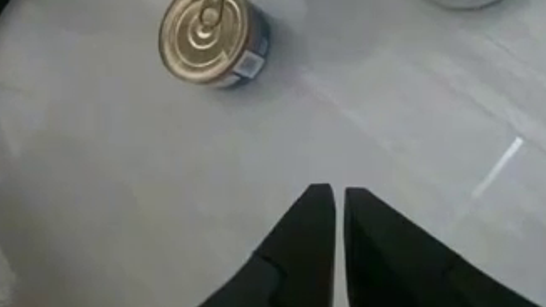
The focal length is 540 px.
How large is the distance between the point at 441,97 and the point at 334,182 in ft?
0.32

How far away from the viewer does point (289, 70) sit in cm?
43.3

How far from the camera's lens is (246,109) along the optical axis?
1.473ft

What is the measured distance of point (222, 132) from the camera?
18.01 inches

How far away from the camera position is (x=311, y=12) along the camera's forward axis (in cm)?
43.0

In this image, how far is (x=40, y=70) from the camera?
0.58 m

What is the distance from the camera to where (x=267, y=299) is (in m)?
0.06

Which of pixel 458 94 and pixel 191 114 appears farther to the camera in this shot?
pixel 191 114

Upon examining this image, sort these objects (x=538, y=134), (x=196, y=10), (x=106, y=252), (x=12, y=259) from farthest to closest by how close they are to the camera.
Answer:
(x=12, y=259) → (x=106, y=252) → (x=196, y=10) → (x=538, y=134)

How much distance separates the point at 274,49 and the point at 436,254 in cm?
38.1

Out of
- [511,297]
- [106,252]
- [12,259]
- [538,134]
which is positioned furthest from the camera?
[12,259]

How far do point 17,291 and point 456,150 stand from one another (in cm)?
44.5

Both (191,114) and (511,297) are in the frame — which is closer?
(511,297)

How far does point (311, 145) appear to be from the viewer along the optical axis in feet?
1.36

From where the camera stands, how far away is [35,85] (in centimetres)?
58.5

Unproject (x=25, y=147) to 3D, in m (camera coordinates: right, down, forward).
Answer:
(-0.260, -0.007, 0.579)

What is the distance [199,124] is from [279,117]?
0.258 ft

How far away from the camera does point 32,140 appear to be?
1.883ft

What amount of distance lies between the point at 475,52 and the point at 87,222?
37.4 cm

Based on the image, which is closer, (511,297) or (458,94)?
(511,297)

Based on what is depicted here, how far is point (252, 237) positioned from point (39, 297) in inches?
9.68

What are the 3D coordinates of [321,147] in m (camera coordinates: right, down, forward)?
(0.037, -0.005, 0.411)

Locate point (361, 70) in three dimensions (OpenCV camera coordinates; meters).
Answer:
(0.067, -0.063, 0.403)
